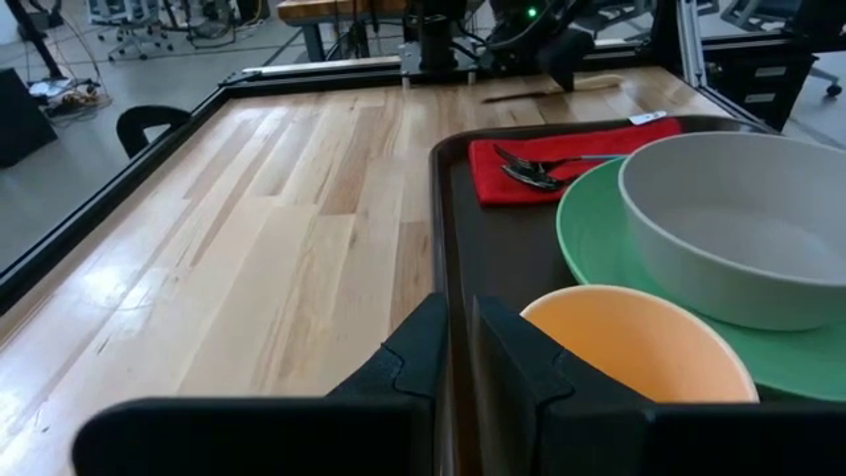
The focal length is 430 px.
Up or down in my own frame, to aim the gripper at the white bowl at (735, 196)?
Down.
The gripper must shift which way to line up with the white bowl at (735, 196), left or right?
Right.
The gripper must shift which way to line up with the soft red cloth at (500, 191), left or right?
Right.
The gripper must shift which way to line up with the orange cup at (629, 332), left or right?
Right.
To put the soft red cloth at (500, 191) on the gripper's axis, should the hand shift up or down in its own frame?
Down.
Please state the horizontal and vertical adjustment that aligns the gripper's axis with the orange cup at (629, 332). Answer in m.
0.081 m to the right, 0.047 m down.
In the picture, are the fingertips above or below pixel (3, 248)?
Below.
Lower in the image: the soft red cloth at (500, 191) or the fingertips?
The fingertips.
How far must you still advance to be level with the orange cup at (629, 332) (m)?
~0.068 m.
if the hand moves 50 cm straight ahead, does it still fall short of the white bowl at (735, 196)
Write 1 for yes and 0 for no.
0
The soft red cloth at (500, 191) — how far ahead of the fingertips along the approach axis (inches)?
~12.3 in.
